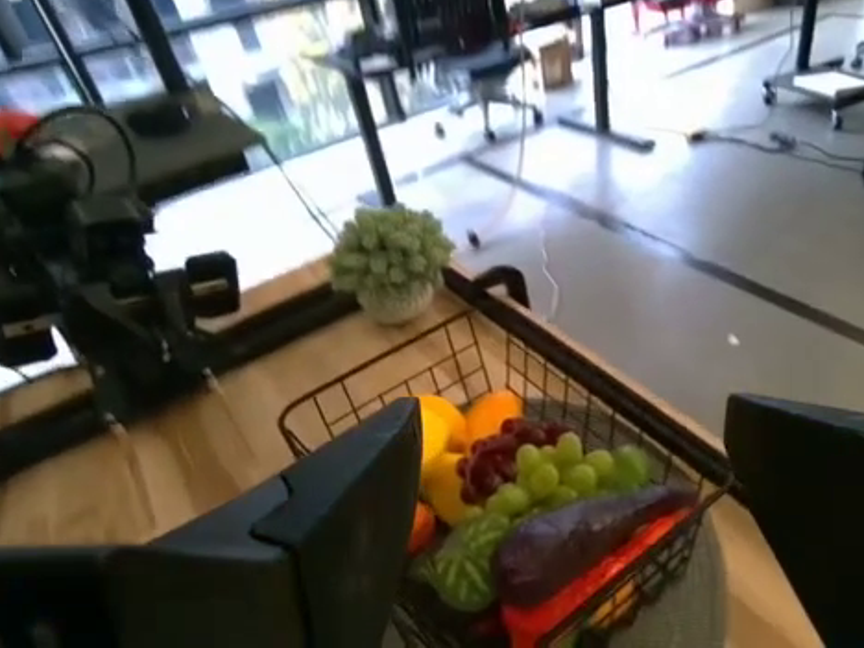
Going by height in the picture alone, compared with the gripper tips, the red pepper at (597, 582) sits lower.
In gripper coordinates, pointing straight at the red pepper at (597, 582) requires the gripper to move down.
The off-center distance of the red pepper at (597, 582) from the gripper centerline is 34 mm right.
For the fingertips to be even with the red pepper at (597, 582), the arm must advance 174 mm.
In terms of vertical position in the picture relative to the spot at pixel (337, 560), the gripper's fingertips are further up.
